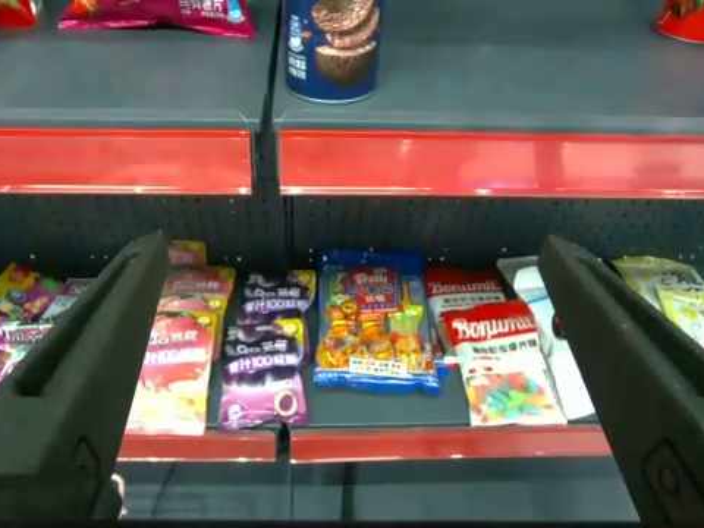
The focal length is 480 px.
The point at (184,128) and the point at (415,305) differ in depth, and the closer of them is the point at (184,128).
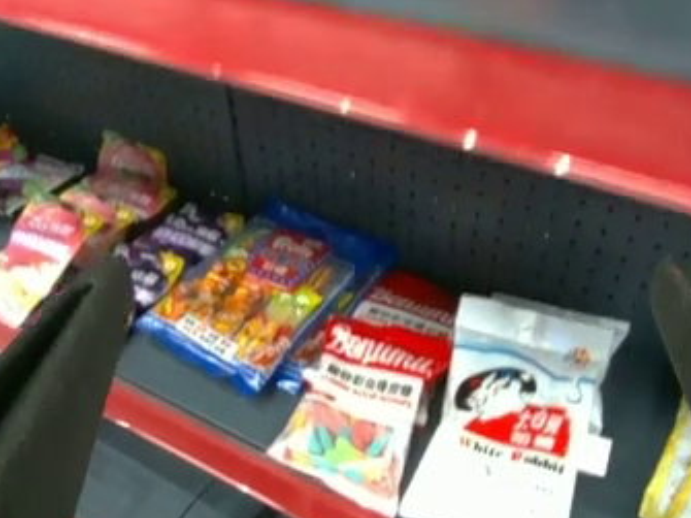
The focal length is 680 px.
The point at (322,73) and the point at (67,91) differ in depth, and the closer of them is the point at (322,73).
